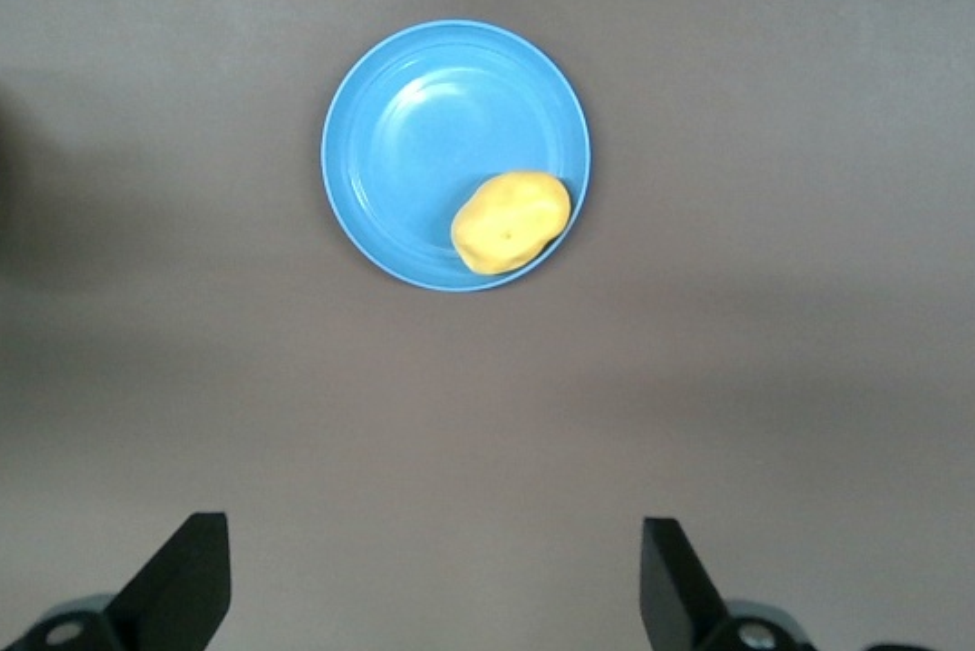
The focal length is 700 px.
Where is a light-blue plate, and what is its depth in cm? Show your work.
Pixel: (450, 106)
Edges: (455, 20), (455, 291)
Size in pixels = 291 - 20 = 271 px
Actual size: about 20.1 cm
Distance from the camera = focal length * actual size / size in pixels = 700 * 20.1 / 271 = 51.9 cm
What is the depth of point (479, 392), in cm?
58.4
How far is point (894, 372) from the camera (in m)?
0.575
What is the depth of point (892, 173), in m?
0.541
